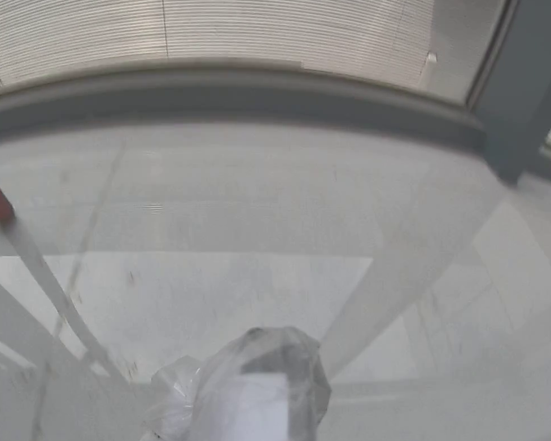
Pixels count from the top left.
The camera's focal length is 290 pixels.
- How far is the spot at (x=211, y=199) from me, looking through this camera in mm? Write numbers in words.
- three hundred twenty-seven millimetres
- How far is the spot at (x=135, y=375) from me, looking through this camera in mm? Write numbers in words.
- one hundred eighty millimetres
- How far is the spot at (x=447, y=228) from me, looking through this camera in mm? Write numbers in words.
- three hundred fifty-seven millimetres
